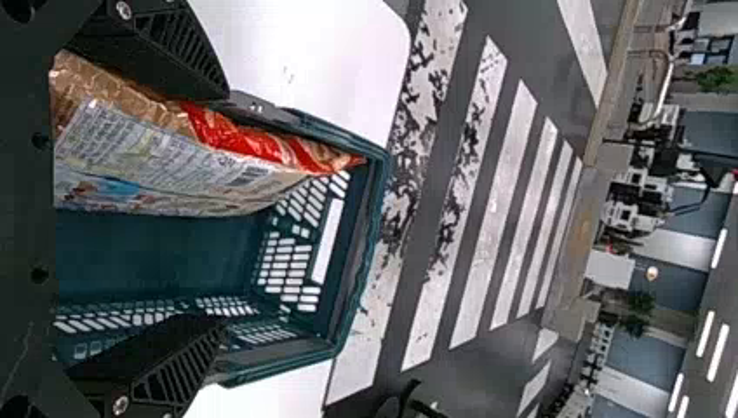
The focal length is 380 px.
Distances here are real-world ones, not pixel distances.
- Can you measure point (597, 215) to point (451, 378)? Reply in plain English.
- About 16.7 feet apart.
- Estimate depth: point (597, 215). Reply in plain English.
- The depth is 22.4 feet.
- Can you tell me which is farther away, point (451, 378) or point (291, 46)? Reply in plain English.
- It's point (451, 378).
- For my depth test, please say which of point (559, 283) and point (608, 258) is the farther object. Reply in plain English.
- My answer is point (608, 258).
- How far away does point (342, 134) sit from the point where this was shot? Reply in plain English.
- The depth is 1.0 feet.
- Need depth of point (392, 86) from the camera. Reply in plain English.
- I'd say 2.0 feet.
